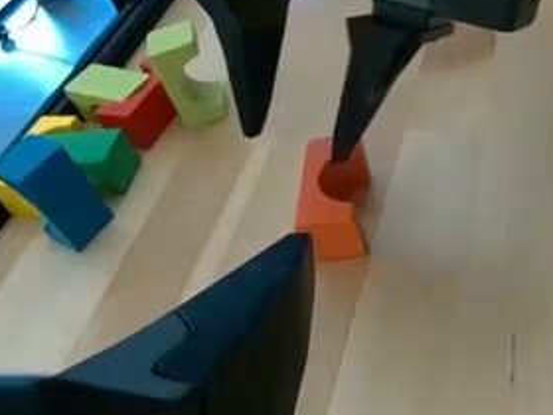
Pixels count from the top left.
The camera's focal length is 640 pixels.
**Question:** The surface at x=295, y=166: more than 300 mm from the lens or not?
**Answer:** Yep

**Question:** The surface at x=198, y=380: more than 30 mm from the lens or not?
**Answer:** Yep

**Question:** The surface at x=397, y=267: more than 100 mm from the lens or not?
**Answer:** Yep

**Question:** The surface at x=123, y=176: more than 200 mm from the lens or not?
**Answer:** Yep

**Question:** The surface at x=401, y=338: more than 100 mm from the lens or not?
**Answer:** Yep

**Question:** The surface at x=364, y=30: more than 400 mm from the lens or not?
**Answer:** Nope

